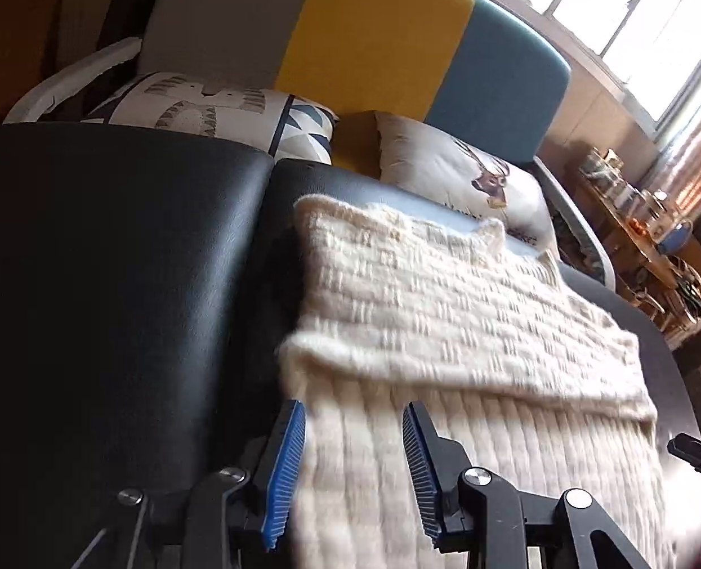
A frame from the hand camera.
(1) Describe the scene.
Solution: A cream knitted garment lies partly folded on a black seat, with open gripper jaws in front of it. Behind it are two printed cushions against a grey, yellow and blue backrest. A cluttered wooden table stands near a bright window on the right.
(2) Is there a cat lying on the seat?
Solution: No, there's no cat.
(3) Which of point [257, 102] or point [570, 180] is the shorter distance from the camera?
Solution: point [257, 102]
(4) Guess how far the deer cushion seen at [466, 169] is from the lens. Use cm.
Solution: 71.0cm
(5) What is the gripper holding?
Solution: The gripper's jaws are open and don't appear to be holding anything.
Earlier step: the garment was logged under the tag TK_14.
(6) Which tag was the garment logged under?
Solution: TK_14
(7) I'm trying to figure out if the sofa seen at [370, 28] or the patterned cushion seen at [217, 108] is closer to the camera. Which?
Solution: the patterned cushion
